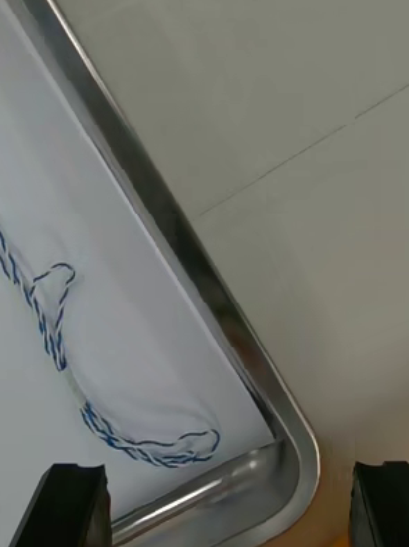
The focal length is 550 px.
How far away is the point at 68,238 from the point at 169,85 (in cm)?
8.3

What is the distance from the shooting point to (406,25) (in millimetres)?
222

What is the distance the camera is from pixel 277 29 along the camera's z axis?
0.227 meters

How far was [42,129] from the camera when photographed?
241 millimetres

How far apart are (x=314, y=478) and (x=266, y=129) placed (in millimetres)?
154

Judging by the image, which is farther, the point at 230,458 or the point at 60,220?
the point at 230,458

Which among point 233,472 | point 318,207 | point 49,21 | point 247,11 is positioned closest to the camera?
point 49,21

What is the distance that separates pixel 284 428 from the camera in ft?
0.809

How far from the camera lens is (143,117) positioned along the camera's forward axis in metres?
0.240

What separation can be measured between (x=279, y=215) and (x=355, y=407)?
0.336 feet

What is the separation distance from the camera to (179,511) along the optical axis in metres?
0.281

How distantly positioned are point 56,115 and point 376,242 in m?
0.156

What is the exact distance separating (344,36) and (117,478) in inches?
9.30

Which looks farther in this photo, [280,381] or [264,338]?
[264,338]

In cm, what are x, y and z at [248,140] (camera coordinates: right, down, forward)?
(2.0, -5.9, 24.0)

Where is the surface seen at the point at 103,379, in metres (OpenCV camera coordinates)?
(-0.048, 0.050, 0.272)

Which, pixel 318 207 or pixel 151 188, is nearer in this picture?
pixel 151 188

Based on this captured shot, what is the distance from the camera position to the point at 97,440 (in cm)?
28.1

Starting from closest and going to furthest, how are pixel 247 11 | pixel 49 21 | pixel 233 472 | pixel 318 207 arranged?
pixel 49 21
pixel 247 11
pixel 318 207
pixel 233 472

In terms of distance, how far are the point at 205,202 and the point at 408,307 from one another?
0.354 feet

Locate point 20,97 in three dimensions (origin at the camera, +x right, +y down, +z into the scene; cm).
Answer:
(-8.1, -7.7, 23.8)

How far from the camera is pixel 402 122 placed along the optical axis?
235mm

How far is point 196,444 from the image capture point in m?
0.278
